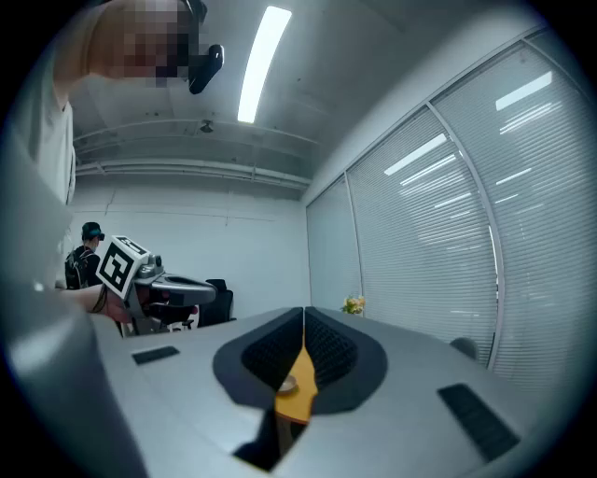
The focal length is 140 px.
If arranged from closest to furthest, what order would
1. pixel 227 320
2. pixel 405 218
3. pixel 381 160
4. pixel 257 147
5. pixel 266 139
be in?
pixel 405 218
pixel 381 160
pixel 227 320
pixel 266 139
pixel 257 147

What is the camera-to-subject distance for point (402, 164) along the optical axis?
936 millimetres

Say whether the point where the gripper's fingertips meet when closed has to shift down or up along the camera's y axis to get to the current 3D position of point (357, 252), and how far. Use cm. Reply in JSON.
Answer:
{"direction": "down", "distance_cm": 8.9}

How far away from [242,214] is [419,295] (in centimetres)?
255.9

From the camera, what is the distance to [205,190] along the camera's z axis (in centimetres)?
209.6

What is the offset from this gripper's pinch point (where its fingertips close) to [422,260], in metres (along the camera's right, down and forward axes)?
(0.823, 0.096, 0.698)

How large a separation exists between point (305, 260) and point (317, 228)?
666mm

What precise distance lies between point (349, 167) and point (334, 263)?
46.35 inches

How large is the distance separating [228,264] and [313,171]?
2105 mm

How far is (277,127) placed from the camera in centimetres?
206.8

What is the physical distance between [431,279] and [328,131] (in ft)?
7.62

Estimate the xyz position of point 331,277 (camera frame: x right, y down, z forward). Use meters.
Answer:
(0.344, 0.504, 1.751)

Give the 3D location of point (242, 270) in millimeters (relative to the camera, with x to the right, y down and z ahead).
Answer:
(-981, 502, 2087)

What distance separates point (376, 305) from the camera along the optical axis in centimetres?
112.0

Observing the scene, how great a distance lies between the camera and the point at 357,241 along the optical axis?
1392 mm

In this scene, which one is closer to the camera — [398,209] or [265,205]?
[398,209]

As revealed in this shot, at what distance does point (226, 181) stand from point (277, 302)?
2343mm

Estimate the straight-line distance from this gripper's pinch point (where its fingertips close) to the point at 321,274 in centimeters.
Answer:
193.9

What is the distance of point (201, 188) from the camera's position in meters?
2.07

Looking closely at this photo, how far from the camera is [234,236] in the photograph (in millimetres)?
2159

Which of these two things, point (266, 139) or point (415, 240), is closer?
point (415, 240)

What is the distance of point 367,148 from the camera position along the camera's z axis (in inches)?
48.26

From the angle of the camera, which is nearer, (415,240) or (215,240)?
(415,240)

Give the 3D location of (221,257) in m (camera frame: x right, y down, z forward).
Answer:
(-1.307, 0.292, 1.999)

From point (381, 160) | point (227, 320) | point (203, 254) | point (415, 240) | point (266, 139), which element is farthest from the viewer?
point (266, 139)

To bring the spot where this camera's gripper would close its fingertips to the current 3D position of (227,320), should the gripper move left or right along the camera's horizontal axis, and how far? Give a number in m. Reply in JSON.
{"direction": "left", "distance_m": 1.083}

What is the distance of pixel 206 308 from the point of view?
160.8cm
